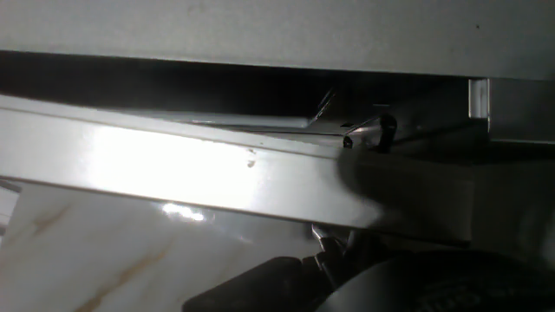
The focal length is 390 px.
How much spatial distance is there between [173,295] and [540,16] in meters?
0.374

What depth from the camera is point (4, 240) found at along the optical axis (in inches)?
15.29

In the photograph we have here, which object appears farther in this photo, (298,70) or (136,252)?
(136,252)

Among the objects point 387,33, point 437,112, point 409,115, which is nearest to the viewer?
point 387,33

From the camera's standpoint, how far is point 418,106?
194 millimetres

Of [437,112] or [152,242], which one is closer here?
[437,112]

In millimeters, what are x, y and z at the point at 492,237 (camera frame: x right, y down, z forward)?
(222, 84, 416)

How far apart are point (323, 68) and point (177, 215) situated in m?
0.301

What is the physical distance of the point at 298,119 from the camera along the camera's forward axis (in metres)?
0.354

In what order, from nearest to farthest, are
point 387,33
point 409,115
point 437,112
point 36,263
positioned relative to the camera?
point 387,33, point 437,112, point 409,115, point 36,263

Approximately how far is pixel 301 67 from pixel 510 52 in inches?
2.98

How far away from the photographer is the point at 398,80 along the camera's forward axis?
15.4 cm

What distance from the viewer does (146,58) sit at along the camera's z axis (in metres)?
0.136

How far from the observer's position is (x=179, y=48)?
0.447 ft

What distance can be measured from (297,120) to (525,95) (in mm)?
230

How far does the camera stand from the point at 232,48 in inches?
5.40

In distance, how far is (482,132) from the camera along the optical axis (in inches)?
5.78

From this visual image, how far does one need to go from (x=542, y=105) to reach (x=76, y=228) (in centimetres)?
40.0

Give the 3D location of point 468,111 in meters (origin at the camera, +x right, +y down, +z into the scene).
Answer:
(0.070, -0.017, 0.148)

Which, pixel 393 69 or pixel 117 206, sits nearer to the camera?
pixel 393 69

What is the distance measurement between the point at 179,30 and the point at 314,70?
49 mm

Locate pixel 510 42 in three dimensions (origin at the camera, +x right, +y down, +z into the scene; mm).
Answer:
(82, -41, 142)

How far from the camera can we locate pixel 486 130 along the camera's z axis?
144 millimetres
